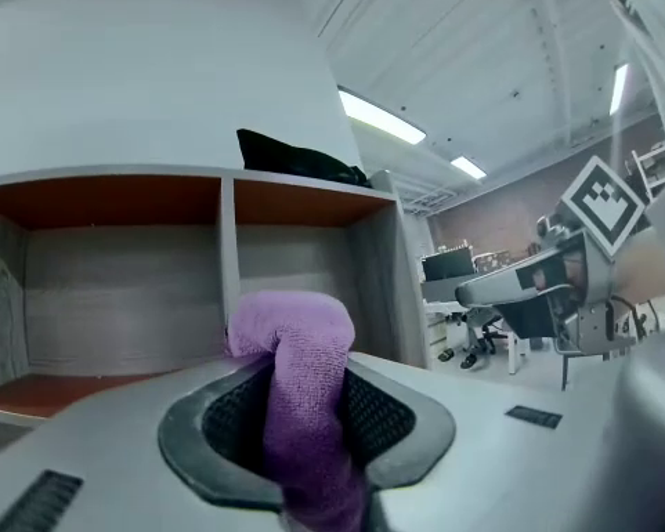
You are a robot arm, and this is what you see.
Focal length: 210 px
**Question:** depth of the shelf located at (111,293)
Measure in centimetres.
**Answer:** 18.8 cm

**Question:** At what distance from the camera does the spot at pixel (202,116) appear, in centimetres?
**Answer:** 29.1 cm

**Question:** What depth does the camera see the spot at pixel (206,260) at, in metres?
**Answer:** 0.272 m

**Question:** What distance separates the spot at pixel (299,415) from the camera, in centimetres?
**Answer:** 7.8 cm

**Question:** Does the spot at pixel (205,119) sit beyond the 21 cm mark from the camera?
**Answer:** yes

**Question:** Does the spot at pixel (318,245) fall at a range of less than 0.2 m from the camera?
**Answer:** no

